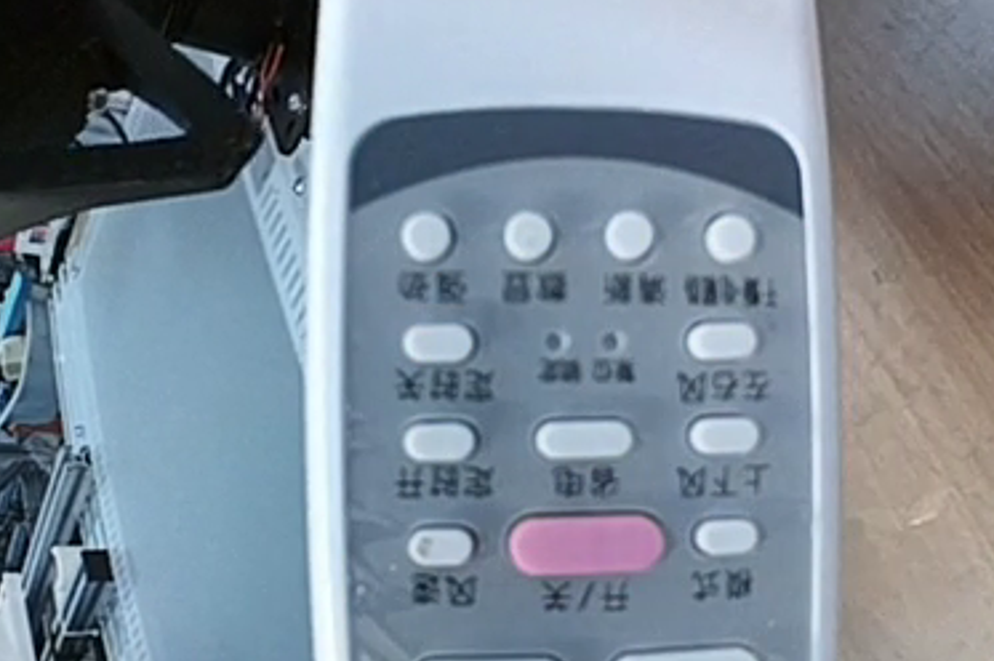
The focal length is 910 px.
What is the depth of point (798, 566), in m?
0.082
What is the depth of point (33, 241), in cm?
87.1
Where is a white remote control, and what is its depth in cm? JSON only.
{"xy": [574, 355], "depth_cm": 8.2}
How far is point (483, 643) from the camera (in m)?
0.079
